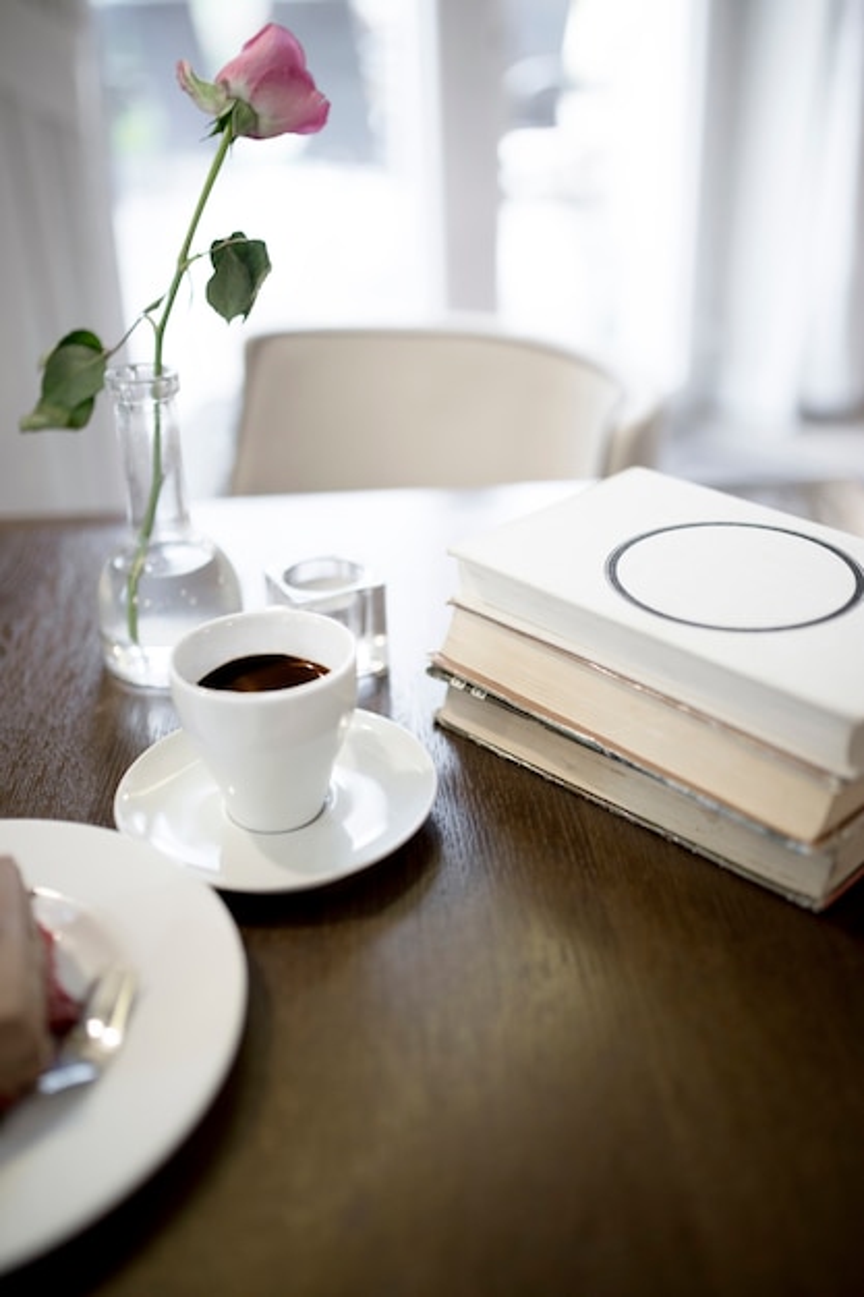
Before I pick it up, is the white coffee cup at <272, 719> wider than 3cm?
Yes
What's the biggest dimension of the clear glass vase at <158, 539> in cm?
13.4
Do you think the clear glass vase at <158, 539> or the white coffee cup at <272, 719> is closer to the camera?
white coffee cup
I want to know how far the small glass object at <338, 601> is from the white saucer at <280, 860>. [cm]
15.9
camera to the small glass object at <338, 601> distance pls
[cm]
76.1
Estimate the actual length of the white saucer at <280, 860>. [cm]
11.3
